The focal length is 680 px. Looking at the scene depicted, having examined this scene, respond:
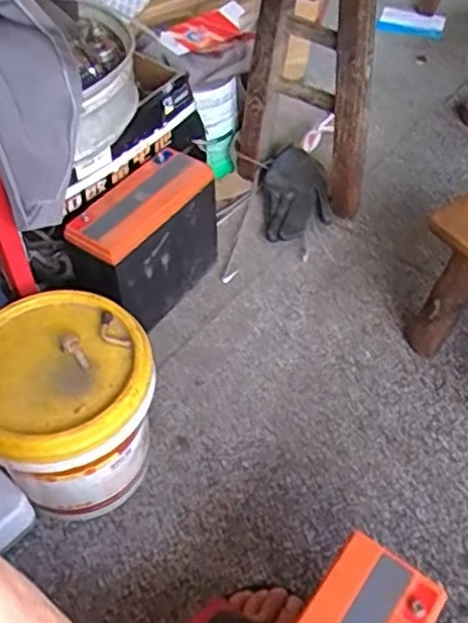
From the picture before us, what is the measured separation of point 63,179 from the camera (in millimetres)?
670

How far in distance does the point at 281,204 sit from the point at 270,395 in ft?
1.052

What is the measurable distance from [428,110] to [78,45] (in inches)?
26.84

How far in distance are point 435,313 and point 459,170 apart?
405 millimetres

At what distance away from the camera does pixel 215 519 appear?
0.703 m

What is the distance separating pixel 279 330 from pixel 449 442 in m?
0.235

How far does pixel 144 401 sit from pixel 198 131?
0.465m

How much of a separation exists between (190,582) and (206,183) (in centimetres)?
43.3

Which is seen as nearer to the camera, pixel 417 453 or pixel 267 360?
pixel 417 453

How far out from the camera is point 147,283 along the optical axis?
0.795 metres

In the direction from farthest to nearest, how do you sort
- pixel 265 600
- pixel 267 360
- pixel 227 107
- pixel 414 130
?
pixel 414 130
pixel 227 107
pixel 267 360
pixel 265 600

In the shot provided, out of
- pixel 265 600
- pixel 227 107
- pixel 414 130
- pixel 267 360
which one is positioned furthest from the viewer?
pixel 414 130

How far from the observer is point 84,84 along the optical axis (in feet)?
2.202

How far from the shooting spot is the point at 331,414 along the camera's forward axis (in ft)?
2.569

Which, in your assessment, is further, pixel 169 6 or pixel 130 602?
pixel 169 6

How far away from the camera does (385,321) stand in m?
0.872

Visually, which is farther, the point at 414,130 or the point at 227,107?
the point at 414,130

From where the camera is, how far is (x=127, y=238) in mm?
745

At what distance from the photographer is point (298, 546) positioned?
686 mm

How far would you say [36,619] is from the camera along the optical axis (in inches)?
15.37

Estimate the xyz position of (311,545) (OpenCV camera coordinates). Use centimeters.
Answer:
(7.5, 22.8, 68.8)

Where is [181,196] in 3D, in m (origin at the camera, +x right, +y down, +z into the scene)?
(-0.062, -0.135, 0.788)

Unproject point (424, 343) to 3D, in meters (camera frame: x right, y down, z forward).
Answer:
(0.223, 0.037, 0.811)
